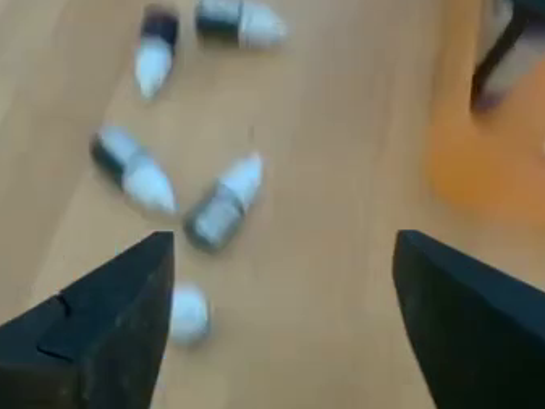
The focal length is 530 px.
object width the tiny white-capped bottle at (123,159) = 2 centimeters
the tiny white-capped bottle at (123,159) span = 5 centimeters
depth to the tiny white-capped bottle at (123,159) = 24 centimeters
